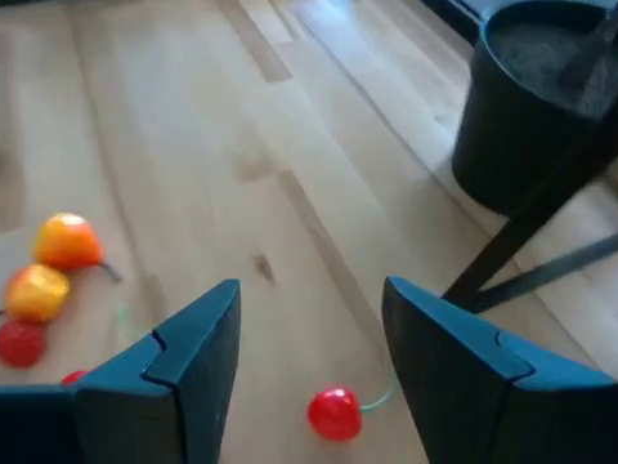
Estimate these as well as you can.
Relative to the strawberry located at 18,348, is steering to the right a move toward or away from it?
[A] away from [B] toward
A
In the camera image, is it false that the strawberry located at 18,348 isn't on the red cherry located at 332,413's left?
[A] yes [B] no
A
